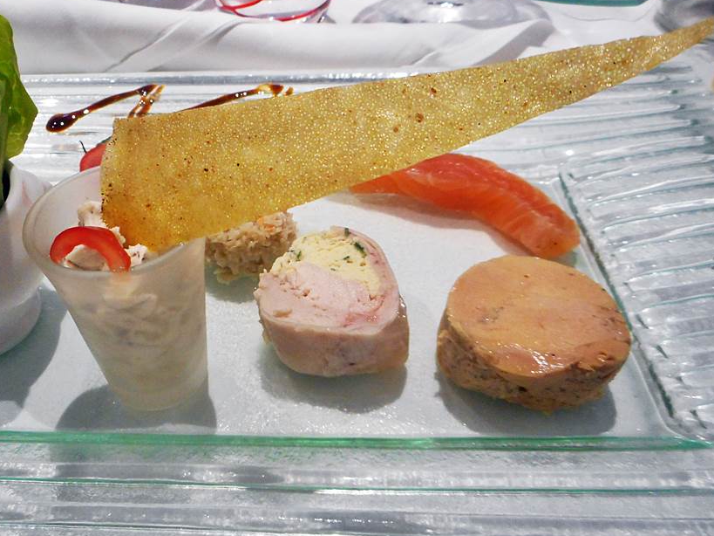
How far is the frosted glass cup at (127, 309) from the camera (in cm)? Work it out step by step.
Edges: (62, 180), (194, 397)
Physical span ≈ 6.5 cm
Span in the image = √((194 - 62)² + (397 - 180)²) = 254 px
Focal length ≈ 640 px
Distance from the camera = focal length · physical span / span in the image = 640 · 6.5 / 254 = 16.4 cm
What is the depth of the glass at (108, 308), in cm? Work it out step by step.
Edges: (71, 177), (201, 390)
Physical span ≈ 6.3 cm
Span in the image = √((201 - 71)² + (390 - 177)²) = 250 px
Distance from the camera = focal length · physical span / span in the image = 640 · 6.3 / 250 = 16.1 cm
